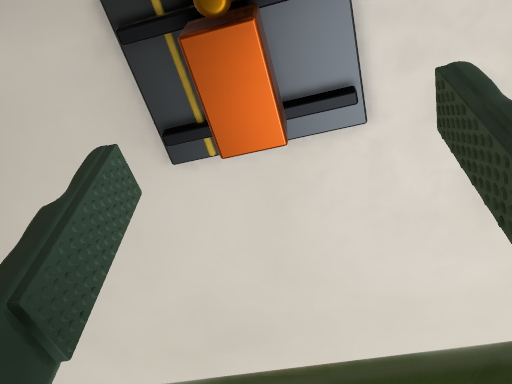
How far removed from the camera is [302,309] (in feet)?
1.35

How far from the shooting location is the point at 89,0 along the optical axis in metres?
0.26

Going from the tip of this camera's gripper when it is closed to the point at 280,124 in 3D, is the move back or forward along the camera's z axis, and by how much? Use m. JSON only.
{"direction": "forward", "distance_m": 0.090}

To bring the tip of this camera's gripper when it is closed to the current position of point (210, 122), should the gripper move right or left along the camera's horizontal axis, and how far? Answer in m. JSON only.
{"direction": "left", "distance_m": 0.030}

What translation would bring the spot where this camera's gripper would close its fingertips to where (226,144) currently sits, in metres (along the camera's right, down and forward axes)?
(-0.022, -0.008, 0.099)

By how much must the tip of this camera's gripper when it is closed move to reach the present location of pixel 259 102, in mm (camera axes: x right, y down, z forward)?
(-4, -29, 83)

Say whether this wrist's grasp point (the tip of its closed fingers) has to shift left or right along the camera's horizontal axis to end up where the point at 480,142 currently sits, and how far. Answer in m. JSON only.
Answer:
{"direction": "right", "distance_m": 0.047}

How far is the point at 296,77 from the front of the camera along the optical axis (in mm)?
271

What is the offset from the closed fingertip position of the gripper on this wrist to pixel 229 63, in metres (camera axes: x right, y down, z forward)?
(-0.019, -0.046, 0.072)

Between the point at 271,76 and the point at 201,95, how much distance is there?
38 mm

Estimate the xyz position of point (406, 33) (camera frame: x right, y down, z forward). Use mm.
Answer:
(91, -95, 261)

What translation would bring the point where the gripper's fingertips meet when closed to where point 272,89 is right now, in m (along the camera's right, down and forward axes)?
(0.003, -0.035, 0.079)

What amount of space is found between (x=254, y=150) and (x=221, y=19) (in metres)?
0.07

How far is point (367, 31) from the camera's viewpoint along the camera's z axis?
261 mm

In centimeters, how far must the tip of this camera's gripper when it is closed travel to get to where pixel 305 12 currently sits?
13.6

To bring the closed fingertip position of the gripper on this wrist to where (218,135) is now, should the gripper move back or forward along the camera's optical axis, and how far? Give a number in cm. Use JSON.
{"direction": "forward", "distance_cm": 9.5}

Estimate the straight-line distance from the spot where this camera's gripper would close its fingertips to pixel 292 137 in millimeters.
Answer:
153

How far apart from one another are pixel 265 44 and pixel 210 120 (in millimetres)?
49

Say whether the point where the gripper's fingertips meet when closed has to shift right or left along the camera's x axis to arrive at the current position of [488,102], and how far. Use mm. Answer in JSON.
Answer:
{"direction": "right", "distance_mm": 50}

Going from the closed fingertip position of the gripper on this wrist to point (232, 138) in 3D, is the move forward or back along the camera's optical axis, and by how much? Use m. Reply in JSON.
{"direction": "forward", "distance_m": 0.096}
